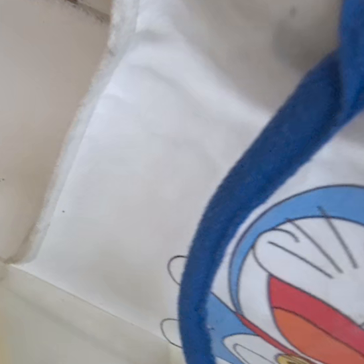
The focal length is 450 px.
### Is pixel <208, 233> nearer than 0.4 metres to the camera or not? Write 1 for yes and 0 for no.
1

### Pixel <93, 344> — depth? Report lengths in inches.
~10.8 inches

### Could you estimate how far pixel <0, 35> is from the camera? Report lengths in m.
~0.401 metres

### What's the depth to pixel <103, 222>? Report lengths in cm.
~23.2 centimetres

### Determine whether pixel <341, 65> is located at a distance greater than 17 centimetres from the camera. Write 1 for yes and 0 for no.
0

